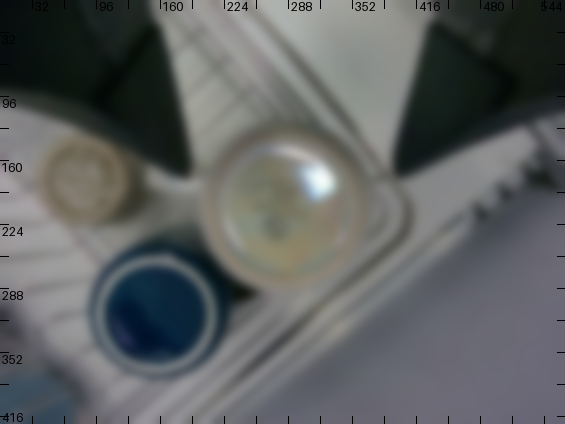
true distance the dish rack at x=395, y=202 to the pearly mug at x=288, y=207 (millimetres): 176
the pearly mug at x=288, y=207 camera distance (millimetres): 167
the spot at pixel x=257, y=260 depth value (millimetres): 166
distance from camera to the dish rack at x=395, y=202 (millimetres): 311
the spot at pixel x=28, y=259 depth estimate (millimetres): 311
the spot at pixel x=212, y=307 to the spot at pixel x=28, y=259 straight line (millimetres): 218
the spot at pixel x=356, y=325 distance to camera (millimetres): 331
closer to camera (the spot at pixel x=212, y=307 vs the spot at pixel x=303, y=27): spot at pixel x=212, y=307
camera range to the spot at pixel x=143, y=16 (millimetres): 99
